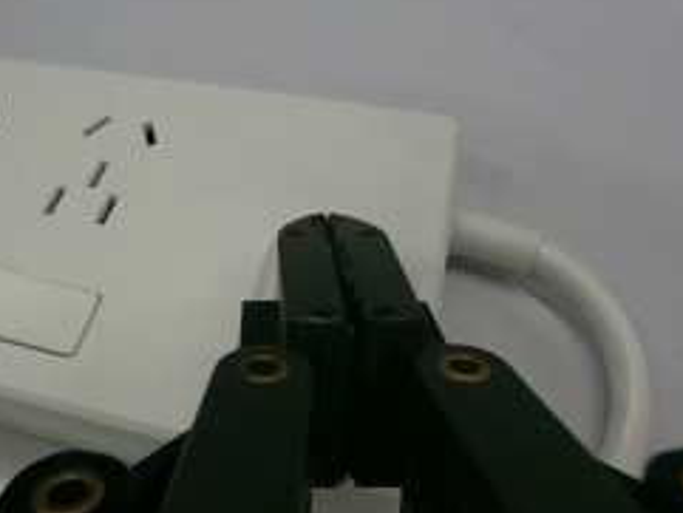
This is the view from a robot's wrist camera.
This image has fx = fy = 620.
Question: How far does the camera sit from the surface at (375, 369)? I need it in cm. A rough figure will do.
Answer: ~8cm

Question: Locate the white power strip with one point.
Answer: (29, 216)

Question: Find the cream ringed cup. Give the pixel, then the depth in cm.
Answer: There isn't a cream ringed cup in this view.

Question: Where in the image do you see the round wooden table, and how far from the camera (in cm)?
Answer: No round wooden table in view, so I can't say.

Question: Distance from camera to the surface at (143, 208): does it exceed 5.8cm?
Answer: Yes

